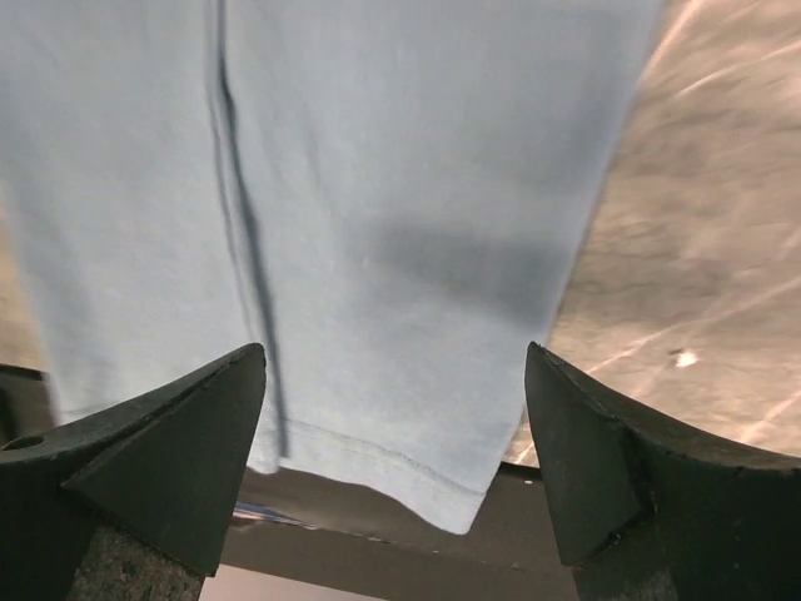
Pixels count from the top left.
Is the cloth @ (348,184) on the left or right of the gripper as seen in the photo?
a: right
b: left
b
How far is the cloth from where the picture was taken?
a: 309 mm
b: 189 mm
b
